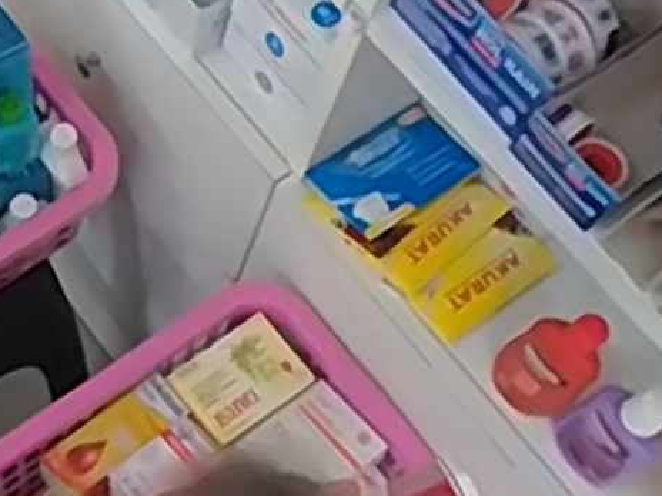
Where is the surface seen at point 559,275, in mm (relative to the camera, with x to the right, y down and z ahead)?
(175, 22, 961)

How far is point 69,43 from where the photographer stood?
3.609 ft

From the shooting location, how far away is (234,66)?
94.4 cm

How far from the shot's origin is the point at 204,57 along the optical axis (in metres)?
0.950

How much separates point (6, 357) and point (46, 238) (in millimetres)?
166

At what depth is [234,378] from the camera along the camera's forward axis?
0.963m

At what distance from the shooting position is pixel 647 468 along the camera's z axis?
34.51 inches

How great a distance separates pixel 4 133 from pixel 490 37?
1.491 ft

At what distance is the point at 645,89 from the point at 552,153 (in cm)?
9.2

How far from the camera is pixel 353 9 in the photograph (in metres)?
0.754

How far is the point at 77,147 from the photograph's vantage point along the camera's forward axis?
38.86 inches

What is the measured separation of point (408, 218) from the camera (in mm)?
912

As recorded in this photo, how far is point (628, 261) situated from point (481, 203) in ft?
0.811

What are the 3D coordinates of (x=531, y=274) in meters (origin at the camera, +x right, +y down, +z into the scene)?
(0.147, 0.020, 0.917)

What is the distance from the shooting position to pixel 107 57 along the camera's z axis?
111.0cm

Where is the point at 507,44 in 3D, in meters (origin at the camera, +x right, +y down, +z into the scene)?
(0.096, -0.116, 0.689)
